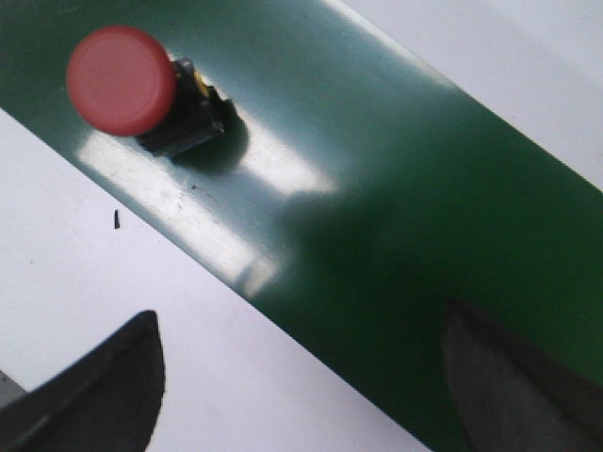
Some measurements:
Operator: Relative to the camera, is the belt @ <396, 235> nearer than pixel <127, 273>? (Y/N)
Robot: Y.
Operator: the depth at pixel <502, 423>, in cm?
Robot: Approximately 8.7 centimetres.
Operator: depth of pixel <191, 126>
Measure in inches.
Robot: Approximately 7.7 inches.
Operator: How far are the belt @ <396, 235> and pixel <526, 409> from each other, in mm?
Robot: Approximately 153 millimetres.
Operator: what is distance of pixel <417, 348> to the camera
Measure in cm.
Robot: Approximately 23.0 centimetres.
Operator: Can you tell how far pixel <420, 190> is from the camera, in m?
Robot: Approximately 0.228 metres.
